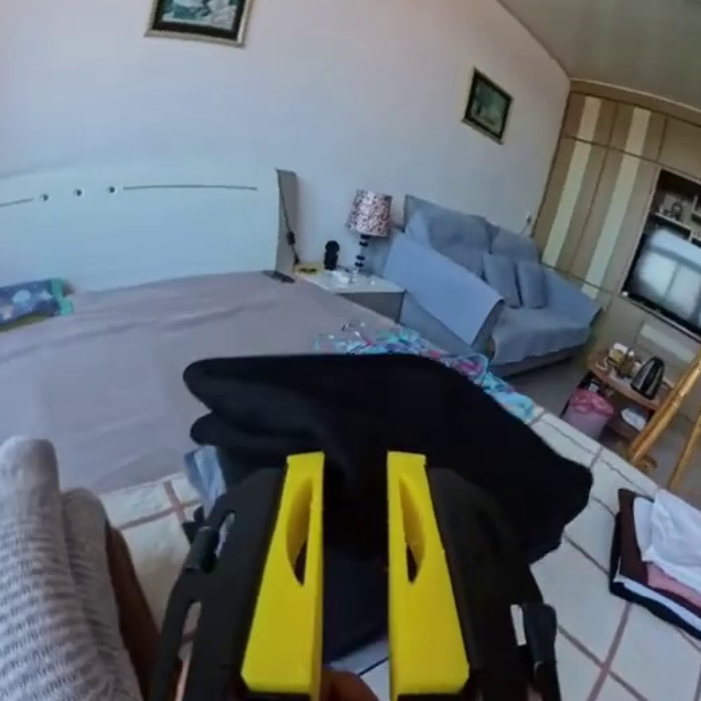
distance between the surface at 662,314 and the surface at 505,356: 2.10 m
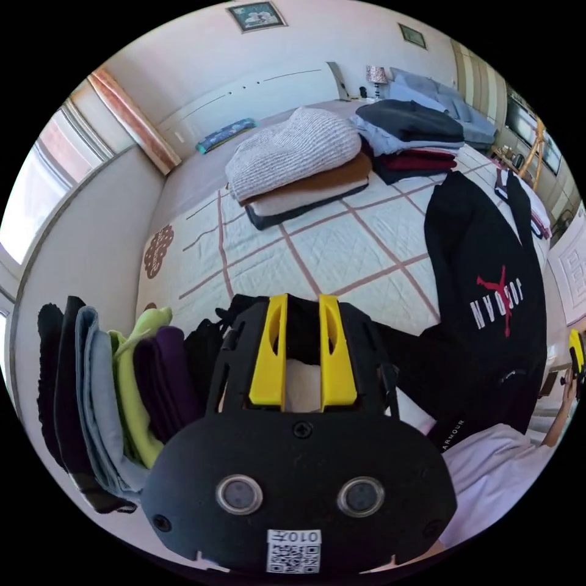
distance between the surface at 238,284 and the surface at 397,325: 0.36 m
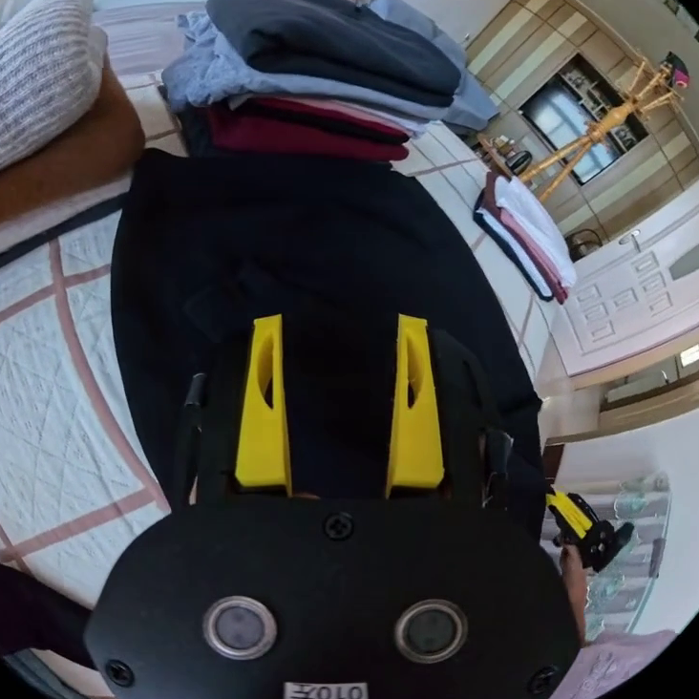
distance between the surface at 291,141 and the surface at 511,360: 0.46 m
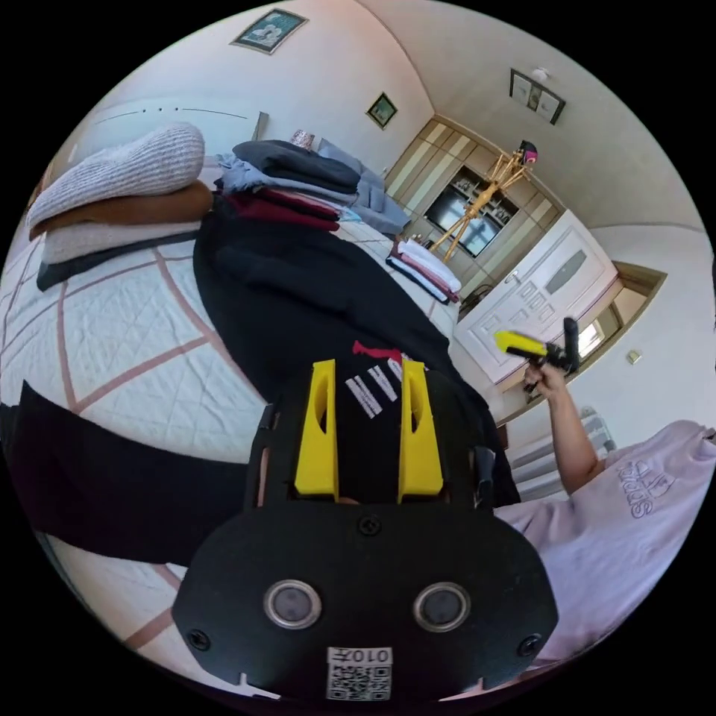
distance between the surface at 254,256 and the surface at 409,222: 3.94 m
